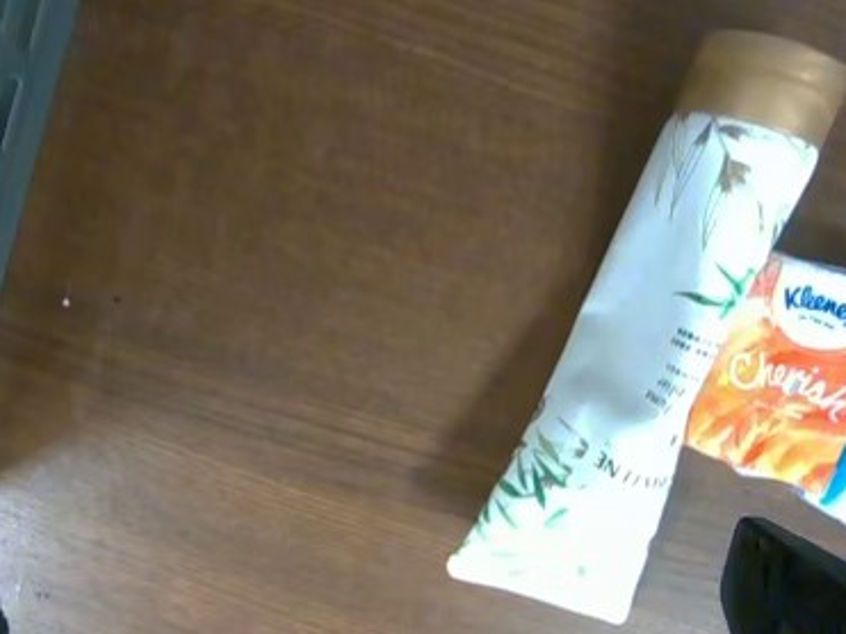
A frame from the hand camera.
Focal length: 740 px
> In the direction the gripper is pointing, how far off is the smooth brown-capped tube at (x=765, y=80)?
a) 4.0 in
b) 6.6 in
b)
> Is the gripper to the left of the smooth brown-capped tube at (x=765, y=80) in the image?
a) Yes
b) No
a)
